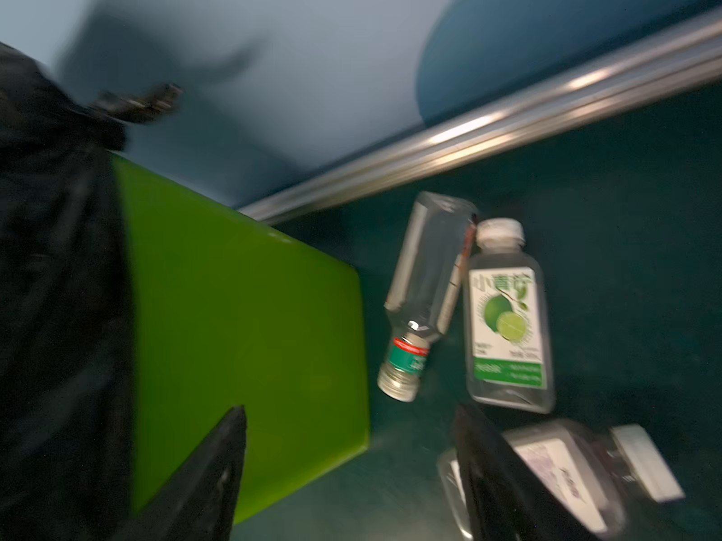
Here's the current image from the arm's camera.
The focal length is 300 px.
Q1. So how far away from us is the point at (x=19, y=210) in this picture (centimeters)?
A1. Roughly 13.2 centimeters from the viewpoint.

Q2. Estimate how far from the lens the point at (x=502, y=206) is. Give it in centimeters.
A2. Roughly 34.0 centimeters.

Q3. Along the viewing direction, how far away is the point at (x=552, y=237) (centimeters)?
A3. Depth: 31.0 centimeters.

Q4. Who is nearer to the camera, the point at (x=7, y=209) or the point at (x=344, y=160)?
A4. The point at (x=7, y=209) is nearer.

